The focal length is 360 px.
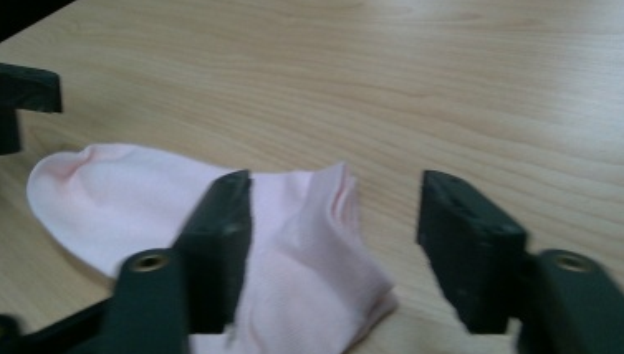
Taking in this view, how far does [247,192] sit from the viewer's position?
9.1 centimetres

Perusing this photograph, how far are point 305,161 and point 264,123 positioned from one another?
0.045 metres

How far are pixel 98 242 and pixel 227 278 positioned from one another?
0.135 meters

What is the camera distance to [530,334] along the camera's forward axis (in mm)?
69

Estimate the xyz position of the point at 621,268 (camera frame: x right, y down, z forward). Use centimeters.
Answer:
(11.1, 3.3, 12.9)

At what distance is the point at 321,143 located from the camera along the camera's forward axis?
199 mm

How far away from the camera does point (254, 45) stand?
284 millimetres

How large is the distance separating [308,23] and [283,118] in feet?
0.372

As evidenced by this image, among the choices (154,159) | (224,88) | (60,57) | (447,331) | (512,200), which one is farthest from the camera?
(60,57)

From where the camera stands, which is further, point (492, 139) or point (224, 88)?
point (224, 88)

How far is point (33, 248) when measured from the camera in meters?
0.187

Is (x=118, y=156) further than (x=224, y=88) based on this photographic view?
No

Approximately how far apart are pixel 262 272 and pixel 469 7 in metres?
0.239

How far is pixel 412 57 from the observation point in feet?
0.770

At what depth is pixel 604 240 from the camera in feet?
0.450

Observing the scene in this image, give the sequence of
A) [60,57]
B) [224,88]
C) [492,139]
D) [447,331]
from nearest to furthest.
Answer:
[447,331]
[492,139]
[224,88]
[60,57]

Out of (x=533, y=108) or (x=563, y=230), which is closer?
(x=563, y=230)

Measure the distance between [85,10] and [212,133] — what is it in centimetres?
32.2

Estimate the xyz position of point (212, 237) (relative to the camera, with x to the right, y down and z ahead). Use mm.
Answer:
(-19, 12, 69)

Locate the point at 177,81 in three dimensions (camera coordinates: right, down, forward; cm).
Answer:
(-10.2, -7.2, 27.0)

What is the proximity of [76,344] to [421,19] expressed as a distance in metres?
0.275

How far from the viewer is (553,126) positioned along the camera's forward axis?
6.95 inches

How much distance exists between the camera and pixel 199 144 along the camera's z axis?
0.218 metres
